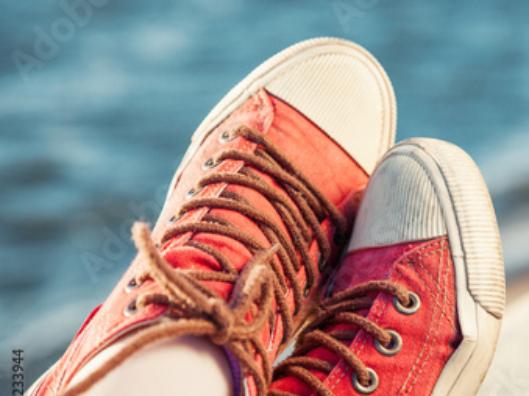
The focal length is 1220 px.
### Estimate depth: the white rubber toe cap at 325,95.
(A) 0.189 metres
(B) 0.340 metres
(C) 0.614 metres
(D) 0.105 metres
C

